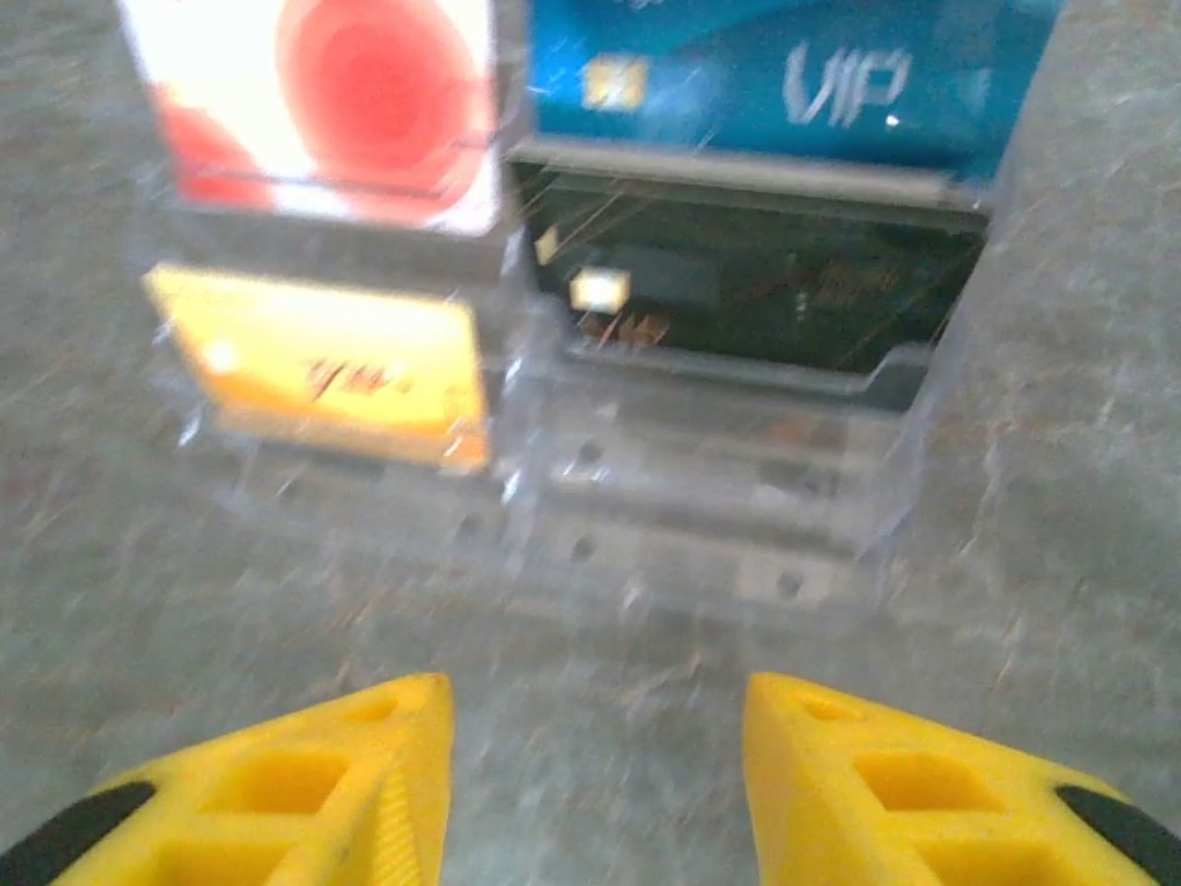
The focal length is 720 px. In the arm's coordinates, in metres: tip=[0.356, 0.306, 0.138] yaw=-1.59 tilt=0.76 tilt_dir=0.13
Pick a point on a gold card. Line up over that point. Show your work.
Gold card: pixel (314, 360)
Spot straight below the gripper: (654, 679)
Gap right in the picture ~ -0.084 m
Gap up in the picture ~ 0.079 m
Picture right, in the arm's axes = (cos(yaw), sin(yaw)) = (cos(-1.59), sin(-1.59)) = (-0.019, -1.000)
Picture up, in the arm's axes = (-sin(yaw), cos(yaw)) = (1.000, -0.019)
Move = gap right * picture right + gap up * picture up = -0.084 * (-0.019, -1.000) + 0.079 * (1.000, -0.019) = (0.081, 0.082) m
Target = tip + move = (0.356, 0.306) + (0.081, 0.082) = (0.437, 0.388) m
Length of the move = sqrt(0.081**2 + 0.082**2) = 0.115 m
Lined up before the move (within 0.02 m)? 0.115 >= 0.02, so no
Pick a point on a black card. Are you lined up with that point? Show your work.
Black card: pixel (740, 296)
Spot straight below the gripper: (654, 679)
Gap right in the picture ~ 0.024 m
Gap up in the picture ~ 0.080 m
Picture right, in the arm's axes = (cos(yaw), sin(yaw)) = (cos(-1.59), sin(-1.59)) = (-0.019, -1.000)
Picture up, in the arm's axes = (-sin(yaw), cos(yaw)) = (1.000, -0.019)
Move = gap right * picture right + gap up * picture up = 0.024 * (-0.019, -1.000) + 0.080 * (1.000, -0.019) = (0.080, -0.026) m
Target = tip + move = (0.356, 0.306) + (0.080, -0.026) = (0.436, 0.280) m
Length of the move = sqrt(0.080**2 + (-0.026)**2) = 0.084 m
Lined up (within 0.02 m)? 0.084 >= 0.02, so no
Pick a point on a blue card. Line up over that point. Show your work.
Blue card: pixel (775, 72)
Spot straight below the gripper: (654, 679)
Gap right in the picture ~ 0.031 m
Gap up in the picture ~ 0.110 m
Picture right, in the arm's axes = (cos(yaw), sin(yaw)) = (cos(-1.59), sin(-1.59)) = (-0.019, -1.000)
Picture up, in the arm's axes = (-sin(yaw), cos(yaw)) = (1.000, -0.019)
Move = gap right * picture right + gap up * picture up = 0.031 * (-0.019, -1.000) + 0.110 * (1.000, -0.019) = (0.109, -0.033) m
Target = tip + move = (0.356, 0.306) + (0.109, -0.033) = (0.465, 0.273) m
Length of the move = sqrt(0.109**2 + (-0.033)**2) = 0.114 m
Lined up before the move (within 0.02 m)? 0.114 >= 0.02, so no
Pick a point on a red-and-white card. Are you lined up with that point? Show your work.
Red-and-white card: pixel (314, 102)
Spot straight below the gripper: (654, 679)
Gap right in the picture ~ -0.067 m
Gap up in the picture ~ 0.124 m
Picture right, in the arm's axes = (cos(yaw), sin(yaw)) = (cos(-1.59), sin(-1.59)) = (-0.019, -1.000)
Picture up, in the arm's axes = (-sin(yaw), cos(yaw)) = (1.000, -0.019)
Move = gap right * picture right + gap up * picture up = -0.067 * (-0.019, -1.000) + 0.124 * (1.000, -0.019) = (0.125, 0.065) m
Target = tip + move = (0.356, 0.306) + (0.125, 0.065) = (0.481, 0.371) m
Length of the move = sqrt(0.125**2 + 0.065**2) = 0.141 m
Lined up (within 0.02 m)? 0.141 >= 0.02, so no
